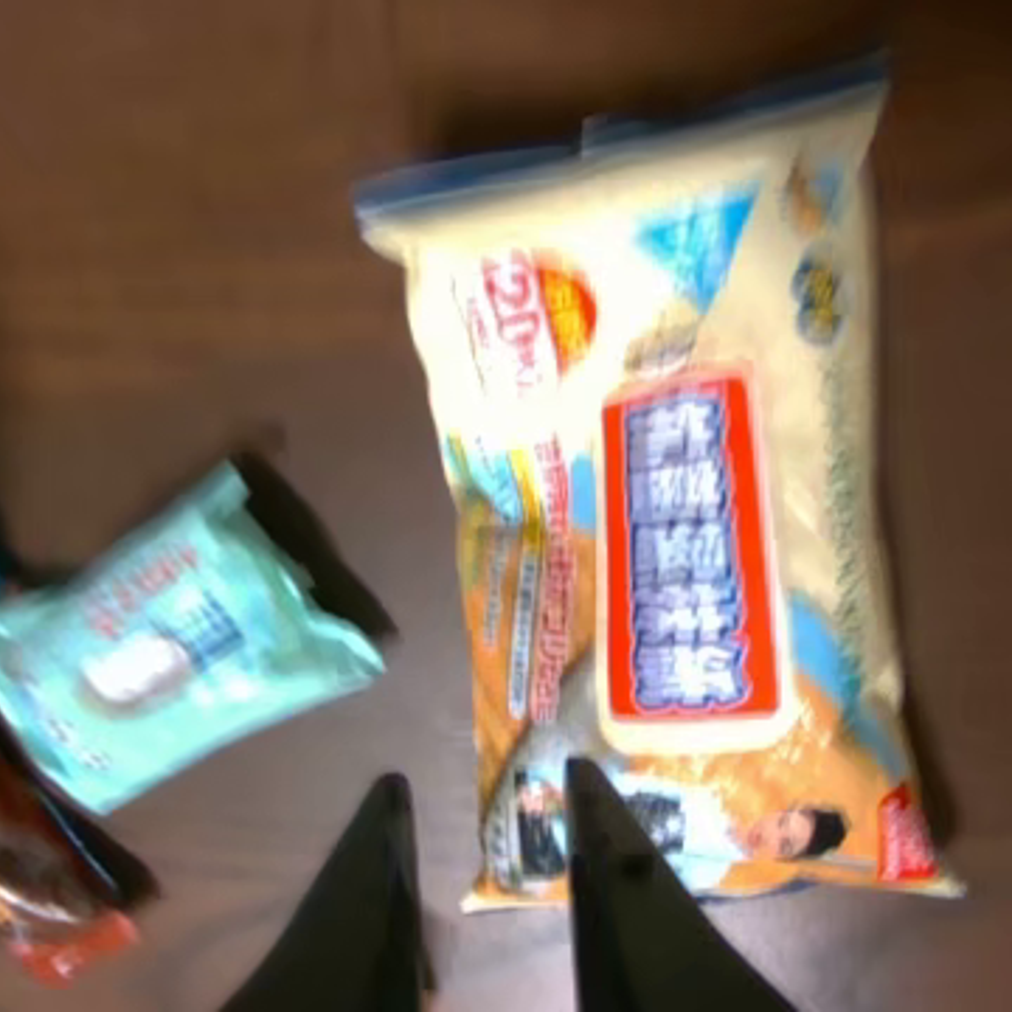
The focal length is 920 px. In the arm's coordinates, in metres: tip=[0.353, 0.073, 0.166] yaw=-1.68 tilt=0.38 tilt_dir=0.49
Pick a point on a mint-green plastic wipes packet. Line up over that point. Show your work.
Mint-green plastic wipes packet: at (139, 664)
Going straight down, the gripper lands at: (590, 572)
Gap right in the image ≈ -0.139 m
Gap up in the image ≈ -0.038 m
Image right, in the arm's axes = (cos(yaw), sin(yaw)) = (cos(-1.68), sin(-1.68)) = (-0.109, -0.994)
Image up, in the arm's axes = (-sin(yaw), cos(yaw)) = (0.994, -0.109)
Move = gap right · image right + gap up · image up = -0.139 · (-0.109, -0.994) + (-0.038) · (0.994, -0.109) = (-0.023, 0.142) m
New position = tip + move = (0.353, 0.073) + (-0.023, 0.142) = (0.330, 0.215) m
Length of the move = √((-0.023)² + 0.142²) = 0.144 m
Already lined up (within 0.02 m)? 0.144 ≥ 0.02, so no
